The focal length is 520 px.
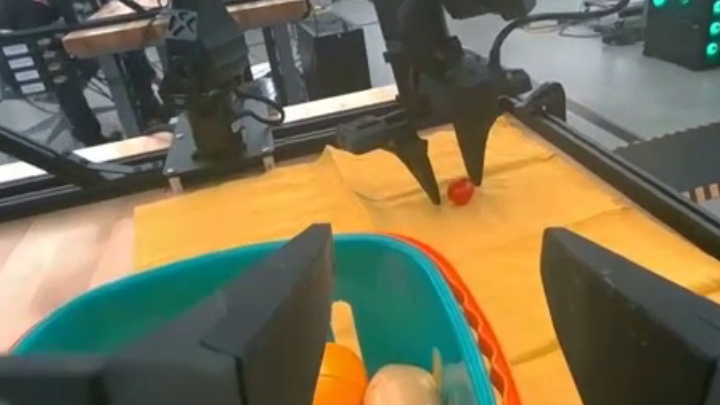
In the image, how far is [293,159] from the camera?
62.3cm

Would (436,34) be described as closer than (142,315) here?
No

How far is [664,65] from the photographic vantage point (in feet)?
9.288

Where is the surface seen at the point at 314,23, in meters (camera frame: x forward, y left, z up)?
(2.466, 0.215, 0.854)

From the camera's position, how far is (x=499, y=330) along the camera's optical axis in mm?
351

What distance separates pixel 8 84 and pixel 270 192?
1544 millimetres

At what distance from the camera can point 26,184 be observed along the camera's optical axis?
608 millimetres

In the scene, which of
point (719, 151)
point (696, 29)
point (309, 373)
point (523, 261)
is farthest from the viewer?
point (696, 29)

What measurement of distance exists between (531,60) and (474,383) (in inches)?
131.02

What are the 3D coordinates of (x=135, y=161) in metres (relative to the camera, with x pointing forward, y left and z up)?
(0.637, 0.264, 0.050)

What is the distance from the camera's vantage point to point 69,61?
1.745m

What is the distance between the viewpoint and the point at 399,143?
0.460 m

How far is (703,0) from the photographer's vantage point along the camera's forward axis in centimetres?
259.6

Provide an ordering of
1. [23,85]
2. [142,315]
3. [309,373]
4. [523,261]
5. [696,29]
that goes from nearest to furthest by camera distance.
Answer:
[309,373], [142,315], [523,261], [23,85], [696,29]

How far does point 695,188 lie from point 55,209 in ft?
6.354

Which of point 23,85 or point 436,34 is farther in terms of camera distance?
point 23,85

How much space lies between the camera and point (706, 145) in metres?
2.025

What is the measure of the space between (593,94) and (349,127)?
8.366 feet

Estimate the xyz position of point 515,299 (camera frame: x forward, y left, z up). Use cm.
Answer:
(37.5, -11.2, -6.9)

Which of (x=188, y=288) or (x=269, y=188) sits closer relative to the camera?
(x=188, y=288)

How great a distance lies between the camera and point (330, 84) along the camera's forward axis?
240.9cm

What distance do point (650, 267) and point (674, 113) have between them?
2.353m

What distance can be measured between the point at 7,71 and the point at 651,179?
1855mm
